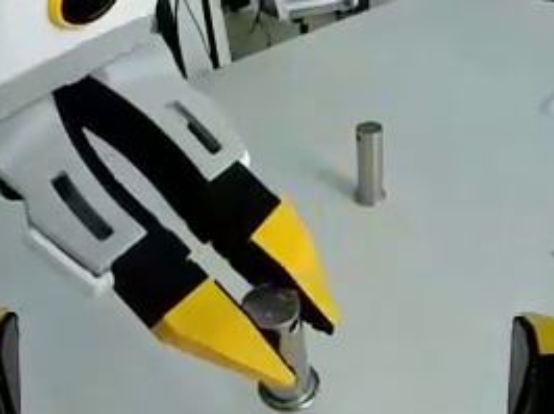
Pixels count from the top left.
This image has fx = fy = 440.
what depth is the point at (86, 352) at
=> 10.0 in.
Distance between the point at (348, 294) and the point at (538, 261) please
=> 5.3 in.
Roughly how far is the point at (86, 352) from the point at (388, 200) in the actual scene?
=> 9.7 in.
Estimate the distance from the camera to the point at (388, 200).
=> 13.6 in.
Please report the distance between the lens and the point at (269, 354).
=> 5.3 in.
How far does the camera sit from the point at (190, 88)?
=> 6.3 in.
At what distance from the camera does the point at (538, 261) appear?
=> 10.5 in.
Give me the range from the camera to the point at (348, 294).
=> 10.9 in.
